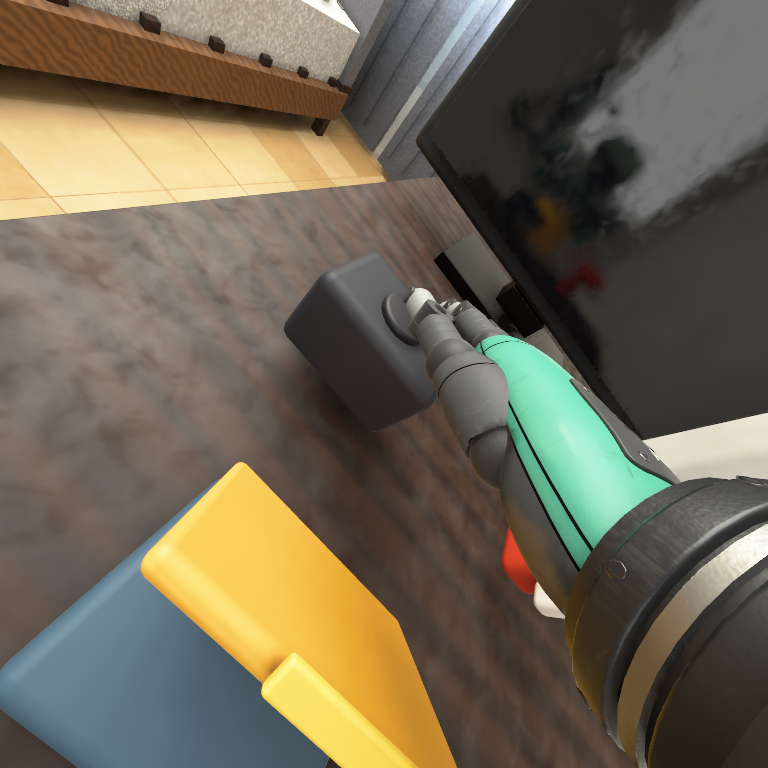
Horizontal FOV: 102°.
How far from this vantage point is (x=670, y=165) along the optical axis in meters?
0.48

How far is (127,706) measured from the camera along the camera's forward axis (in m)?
0.15

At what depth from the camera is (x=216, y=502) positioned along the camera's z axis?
14.3 cm

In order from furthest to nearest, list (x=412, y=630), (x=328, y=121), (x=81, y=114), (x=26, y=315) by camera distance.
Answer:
(x=328, y=121)
(x=81, y=114)
(x=412, y=630)
(x=26, y=315)

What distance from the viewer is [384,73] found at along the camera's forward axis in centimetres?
233.5

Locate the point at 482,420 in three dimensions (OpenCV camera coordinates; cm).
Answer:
(3.1, 1.2, 9.7)

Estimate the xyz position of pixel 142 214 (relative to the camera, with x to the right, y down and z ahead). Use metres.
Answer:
(-0.235, -0.165, 0.298)

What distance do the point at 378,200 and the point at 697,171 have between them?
20.33 inches

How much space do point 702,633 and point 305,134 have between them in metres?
2.91

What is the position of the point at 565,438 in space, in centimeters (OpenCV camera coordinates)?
(4.6, 1.4, 7.8)

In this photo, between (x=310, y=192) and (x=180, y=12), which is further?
(x=180, y=12)

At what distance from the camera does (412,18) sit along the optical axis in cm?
210.6

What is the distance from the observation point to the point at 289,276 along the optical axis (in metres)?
0.39

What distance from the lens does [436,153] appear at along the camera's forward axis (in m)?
0.64

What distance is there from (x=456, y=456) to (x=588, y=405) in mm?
378

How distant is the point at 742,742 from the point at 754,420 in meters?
1.09

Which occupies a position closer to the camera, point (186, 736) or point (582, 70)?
point (186, 736)

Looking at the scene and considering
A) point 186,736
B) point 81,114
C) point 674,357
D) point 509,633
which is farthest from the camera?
point 81,114

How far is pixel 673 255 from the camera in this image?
53.1 centimetres

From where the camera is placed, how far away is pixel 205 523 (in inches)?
4.85

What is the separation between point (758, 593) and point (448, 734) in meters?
0.38

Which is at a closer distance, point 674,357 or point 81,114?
point 674,357

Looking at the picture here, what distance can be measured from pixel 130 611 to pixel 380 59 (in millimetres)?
3339
